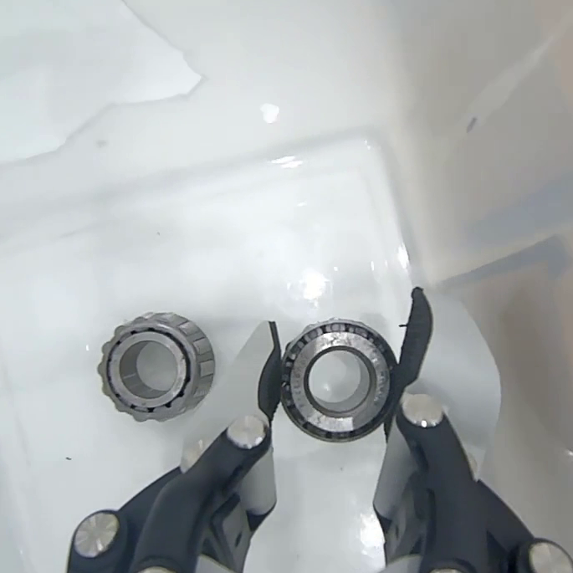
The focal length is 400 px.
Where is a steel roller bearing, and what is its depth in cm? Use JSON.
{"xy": [156, 366], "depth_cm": 14.3}
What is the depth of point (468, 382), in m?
0.091
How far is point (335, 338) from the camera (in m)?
0.118
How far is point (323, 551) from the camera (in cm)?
15.3
